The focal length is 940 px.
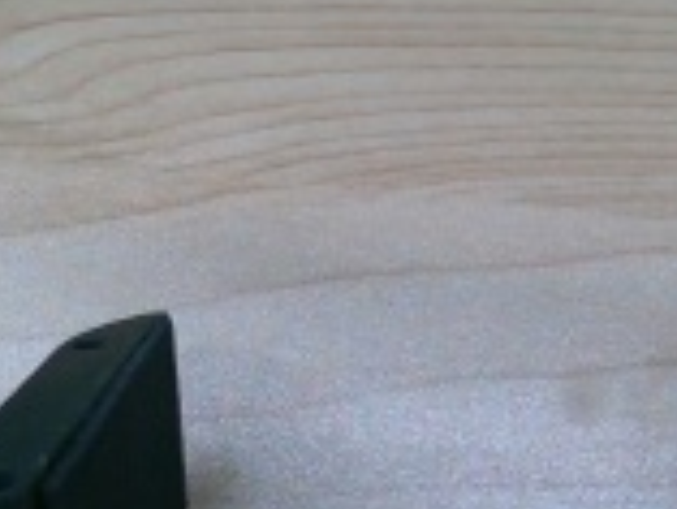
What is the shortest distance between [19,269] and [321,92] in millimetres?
48

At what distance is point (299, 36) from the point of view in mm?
145

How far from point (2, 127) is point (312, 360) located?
5.8cm

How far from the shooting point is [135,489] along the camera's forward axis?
0.08 meters

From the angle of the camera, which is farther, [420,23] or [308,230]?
[420,23]

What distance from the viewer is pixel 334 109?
136 mm

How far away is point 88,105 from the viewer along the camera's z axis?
13.9 cm

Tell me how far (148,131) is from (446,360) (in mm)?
54

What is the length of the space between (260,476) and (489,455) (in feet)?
0.09

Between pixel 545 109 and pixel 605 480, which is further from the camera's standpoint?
pixel 545 109

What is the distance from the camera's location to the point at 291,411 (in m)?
0.11

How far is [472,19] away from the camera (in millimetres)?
145

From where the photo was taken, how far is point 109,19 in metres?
0.15

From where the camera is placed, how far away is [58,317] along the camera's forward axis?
11.9cm

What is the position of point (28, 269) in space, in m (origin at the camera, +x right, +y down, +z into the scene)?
(-0.040, 0.002, 0.124)

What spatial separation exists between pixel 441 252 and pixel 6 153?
2.44 inches

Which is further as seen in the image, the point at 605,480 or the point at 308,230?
the point at 308,230

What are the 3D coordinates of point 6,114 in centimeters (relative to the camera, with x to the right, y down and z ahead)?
(-4.7, -1.9, 13.9)

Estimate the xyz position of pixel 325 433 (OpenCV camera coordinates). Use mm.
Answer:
(-1, 21, 109)

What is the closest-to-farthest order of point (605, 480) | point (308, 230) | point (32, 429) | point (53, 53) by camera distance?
point (32, 429)
point (605, 480)
point (308, 230)
point (53, 53)

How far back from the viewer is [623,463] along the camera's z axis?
4.10 inches

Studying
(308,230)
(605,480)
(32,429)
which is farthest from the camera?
(308,230)
